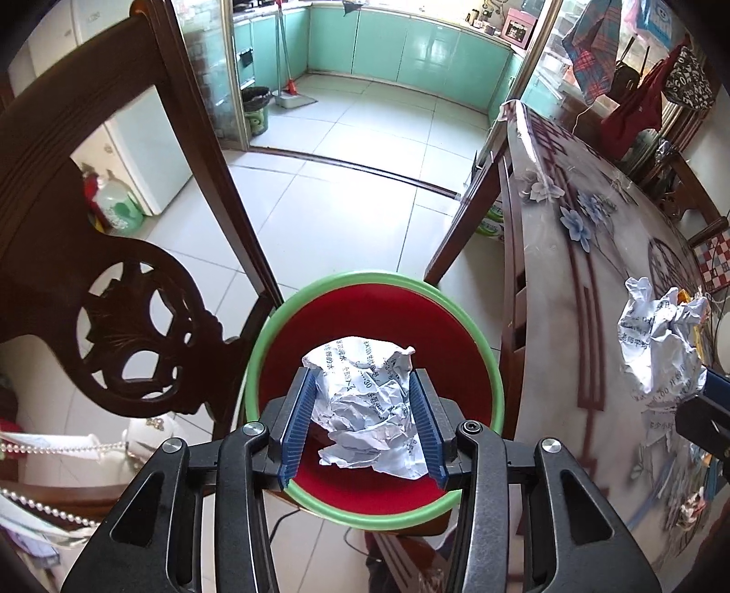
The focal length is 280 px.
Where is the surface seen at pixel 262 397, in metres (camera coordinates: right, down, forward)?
(-0.090, 0.090, 0.237)

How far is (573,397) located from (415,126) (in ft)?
6.343

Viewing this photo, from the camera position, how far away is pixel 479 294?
1059 mm

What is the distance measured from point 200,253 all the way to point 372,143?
1114 mm

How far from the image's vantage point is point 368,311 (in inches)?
12.39

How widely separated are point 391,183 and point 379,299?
116.7cm

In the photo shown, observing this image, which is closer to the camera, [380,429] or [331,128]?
[380,429]

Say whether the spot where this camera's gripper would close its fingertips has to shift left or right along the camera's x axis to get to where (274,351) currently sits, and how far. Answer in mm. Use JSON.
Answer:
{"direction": "left", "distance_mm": 81}

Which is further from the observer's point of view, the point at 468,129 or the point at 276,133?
the point at 468,129

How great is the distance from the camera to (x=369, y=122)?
1.570m

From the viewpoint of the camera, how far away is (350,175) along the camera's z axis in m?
1.299

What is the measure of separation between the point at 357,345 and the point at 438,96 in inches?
104.35

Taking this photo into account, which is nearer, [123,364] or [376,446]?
[376,446]

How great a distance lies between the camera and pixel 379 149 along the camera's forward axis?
142.9 centimetres

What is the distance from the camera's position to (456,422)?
0.083 meters

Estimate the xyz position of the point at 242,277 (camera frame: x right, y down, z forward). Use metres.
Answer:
(-0.453, -0.087, 1.010)

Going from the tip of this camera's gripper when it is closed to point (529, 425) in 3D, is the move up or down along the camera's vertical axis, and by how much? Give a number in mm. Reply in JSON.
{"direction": "down", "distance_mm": 66}

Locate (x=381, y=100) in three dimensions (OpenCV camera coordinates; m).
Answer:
(0.168, -1.545, 1.761)

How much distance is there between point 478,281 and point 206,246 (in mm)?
1154

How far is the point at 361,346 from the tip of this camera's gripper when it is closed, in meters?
0.013

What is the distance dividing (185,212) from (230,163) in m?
0.391

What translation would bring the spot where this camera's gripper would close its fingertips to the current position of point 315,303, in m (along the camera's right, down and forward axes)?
(-0.043, -0.031, 0.143)

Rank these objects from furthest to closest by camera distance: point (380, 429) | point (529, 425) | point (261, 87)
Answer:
1. point (261, 87)
2. point (529, 425)
3. point (380, 429)

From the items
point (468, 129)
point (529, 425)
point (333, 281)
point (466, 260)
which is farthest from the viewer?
point (468, 129)

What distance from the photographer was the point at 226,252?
1047mm

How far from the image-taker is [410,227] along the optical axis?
1191 mm

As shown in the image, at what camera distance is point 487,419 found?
0.236m
